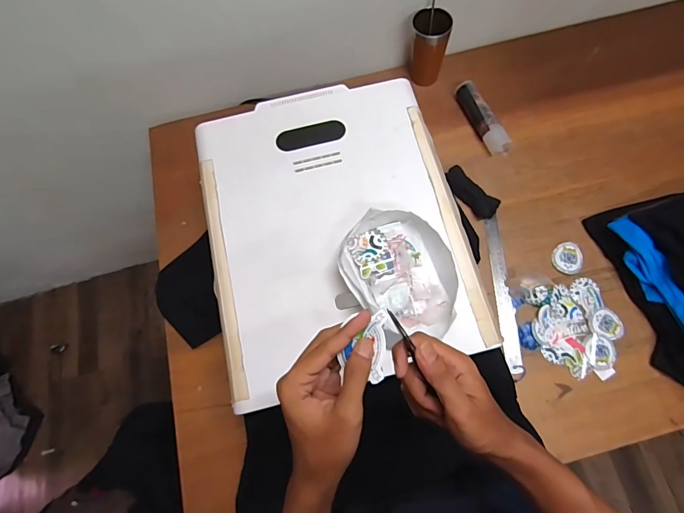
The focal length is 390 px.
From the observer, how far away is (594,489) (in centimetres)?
130.4

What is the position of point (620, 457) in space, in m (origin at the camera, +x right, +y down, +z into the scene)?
(0.956, 0.690, 1.309)

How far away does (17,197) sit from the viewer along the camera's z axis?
155.9 cm

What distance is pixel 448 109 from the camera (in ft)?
2.87

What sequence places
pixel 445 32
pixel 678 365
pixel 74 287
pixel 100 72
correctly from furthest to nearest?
pixel 74 287
pixel 100 72
pixel 445 32
pixel 678 365

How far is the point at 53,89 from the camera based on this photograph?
4.939ft

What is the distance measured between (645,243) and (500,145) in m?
0.33

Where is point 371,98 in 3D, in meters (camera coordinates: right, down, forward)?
(0.055, -0.282, 0.698)

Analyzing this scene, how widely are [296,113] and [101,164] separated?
4.385 feet

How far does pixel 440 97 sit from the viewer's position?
895 millimetres

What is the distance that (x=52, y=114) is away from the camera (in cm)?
153.0

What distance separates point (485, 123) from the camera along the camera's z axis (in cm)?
83.3

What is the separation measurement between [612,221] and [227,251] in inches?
28.12

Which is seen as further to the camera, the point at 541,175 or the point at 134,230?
the point at 134,230

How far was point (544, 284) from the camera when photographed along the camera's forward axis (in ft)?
2.38

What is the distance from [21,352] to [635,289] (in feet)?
6.78

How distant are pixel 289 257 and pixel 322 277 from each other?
0.06 meters

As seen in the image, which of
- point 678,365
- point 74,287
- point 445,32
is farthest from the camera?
point 74,287

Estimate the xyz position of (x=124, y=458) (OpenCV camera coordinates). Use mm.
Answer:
(-521, 485, 960)

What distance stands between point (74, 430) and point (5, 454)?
223 millimetres

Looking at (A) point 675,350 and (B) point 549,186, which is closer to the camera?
(A) point 675,350

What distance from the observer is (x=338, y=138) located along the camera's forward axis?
27.06 inches
